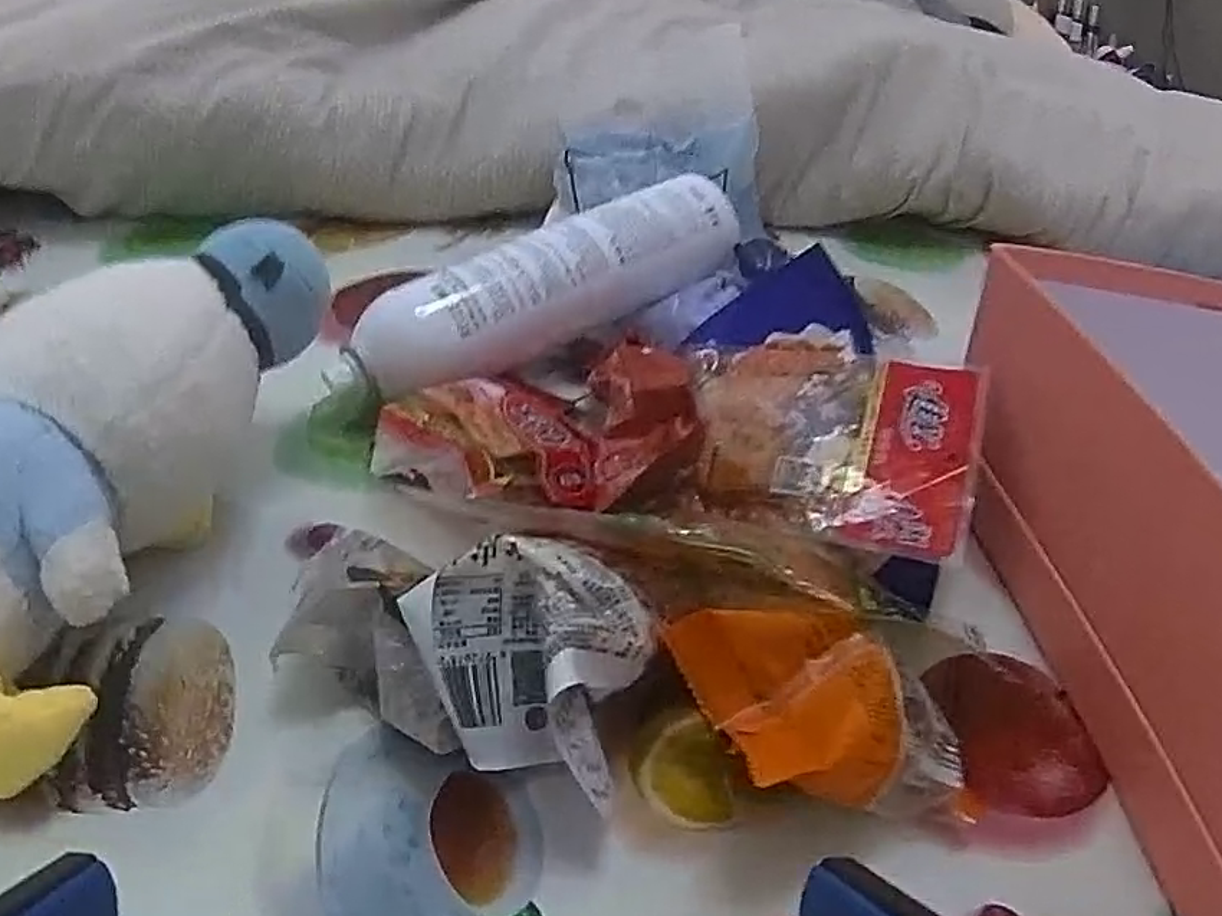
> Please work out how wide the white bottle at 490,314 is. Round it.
5 centimeters
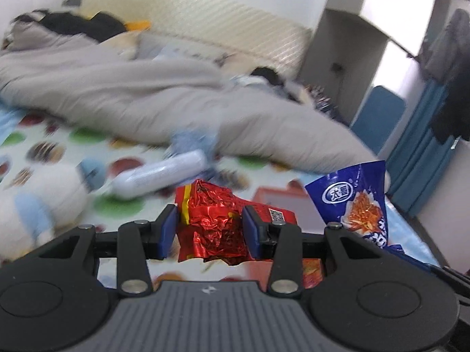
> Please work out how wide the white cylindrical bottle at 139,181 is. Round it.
6 centimeters
